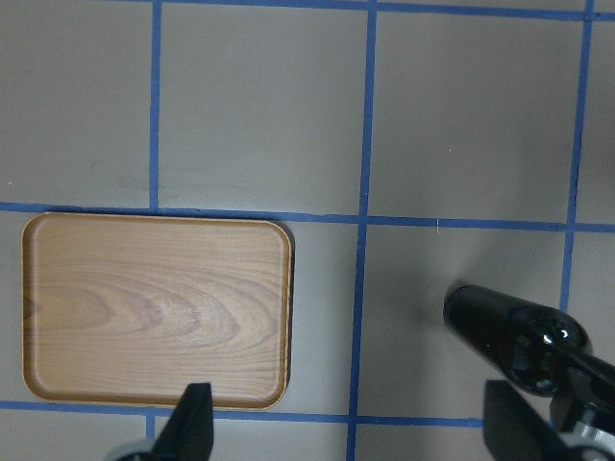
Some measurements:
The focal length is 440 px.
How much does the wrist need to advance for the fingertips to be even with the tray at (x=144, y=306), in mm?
356 mm
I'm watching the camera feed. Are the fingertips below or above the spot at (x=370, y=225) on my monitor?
below
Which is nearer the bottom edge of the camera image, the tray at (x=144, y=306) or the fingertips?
the fingertips
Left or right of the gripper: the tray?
left
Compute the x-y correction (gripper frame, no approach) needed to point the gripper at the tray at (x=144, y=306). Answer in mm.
207 mm left / 68 mm down
